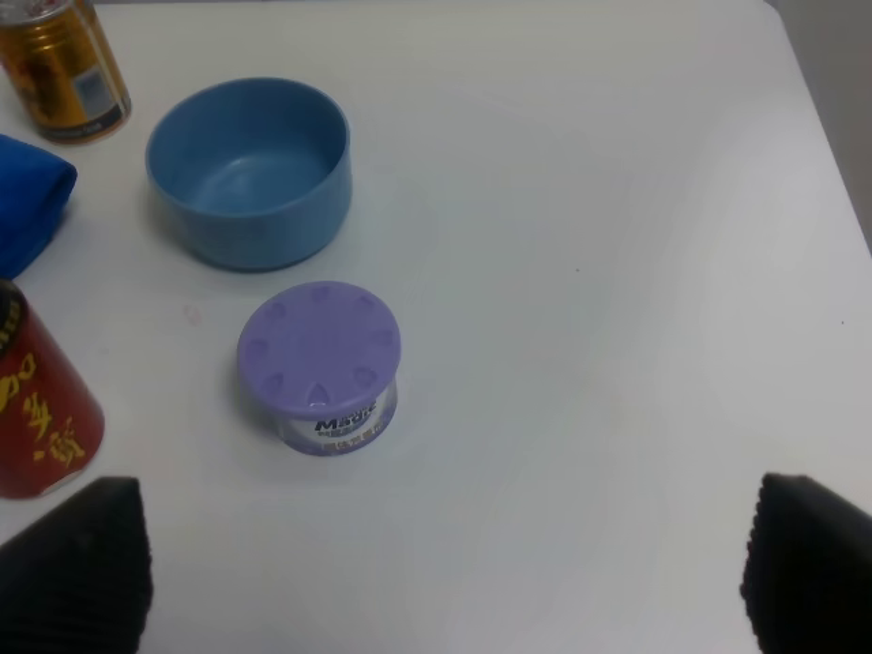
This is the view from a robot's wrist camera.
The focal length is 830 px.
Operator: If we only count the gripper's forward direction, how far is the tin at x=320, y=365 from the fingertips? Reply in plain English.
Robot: The approach-axis offset between the TCP and the tin at x=320, y=365 is 25.0 cm.
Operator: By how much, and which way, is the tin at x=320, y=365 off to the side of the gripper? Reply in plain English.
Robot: With respect to the gripper tips, the lateral displacement of the tin at x=320, y=365 is 5.0 cm to the left.
